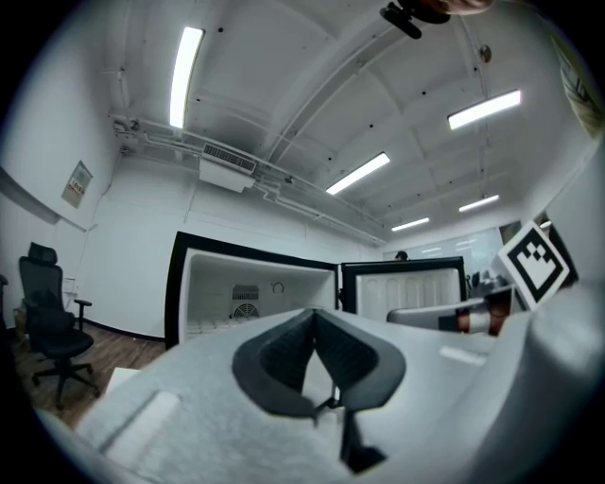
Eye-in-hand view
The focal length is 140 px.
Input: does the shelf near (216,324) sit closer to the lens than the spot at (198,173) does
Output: Yes.
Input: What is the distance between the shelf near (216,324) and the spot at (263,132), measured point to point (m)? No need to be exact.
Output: Approx. 2.7 m.
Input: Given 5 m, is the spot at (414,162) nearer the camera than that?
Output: Yes.
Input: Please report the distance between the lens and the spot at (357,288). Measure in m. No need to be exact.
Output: Approx. 0.4 m.
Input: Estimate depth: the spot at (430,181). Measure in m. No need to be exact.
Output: Approx. 3.0 m.
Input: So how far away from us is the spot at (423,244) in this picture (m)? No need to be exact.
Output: Approx. 4.2 m.
